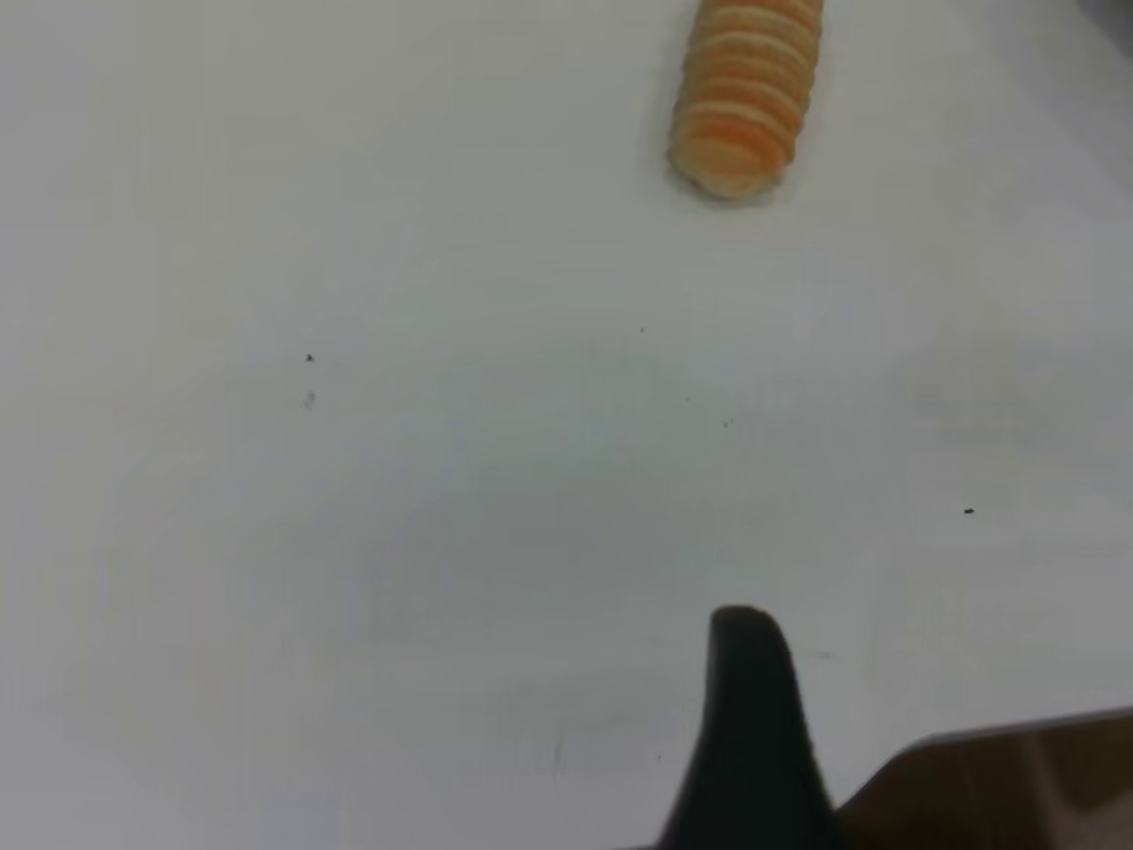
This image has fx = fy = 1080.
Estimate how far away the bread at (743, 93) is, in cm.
52.7
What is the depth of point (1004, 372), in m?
0.489
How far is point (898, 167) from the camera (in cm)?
54.3
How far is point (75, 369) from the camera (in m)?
0.499
